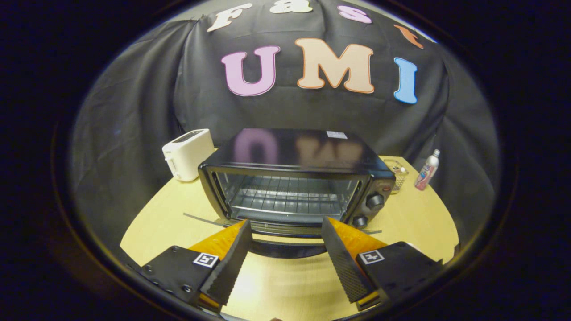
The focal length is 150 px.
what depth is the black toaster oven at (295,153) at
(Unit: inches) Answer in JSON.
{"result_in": 9.2}
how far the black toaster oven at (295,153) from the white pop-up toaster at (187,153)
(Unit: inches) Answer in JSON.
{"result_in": 15.8}
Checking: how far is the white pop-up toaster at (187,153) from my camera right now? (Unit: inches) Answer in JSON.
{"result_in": 16.2}
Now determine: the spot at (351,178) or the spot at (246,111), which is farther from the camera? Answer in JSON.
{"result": "spot at (246,111)"}
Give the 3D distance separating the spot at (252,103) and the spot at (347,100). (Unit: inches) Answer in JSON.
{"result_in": 17.3}
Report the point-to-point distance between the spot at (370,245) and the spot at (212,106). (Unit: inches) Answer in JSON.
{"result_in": 33.0}
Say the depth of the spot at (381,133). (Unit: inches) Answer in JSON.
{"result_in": 24.5}
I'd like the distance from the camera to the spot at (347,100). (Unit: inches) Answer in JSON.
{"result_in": 22.0}
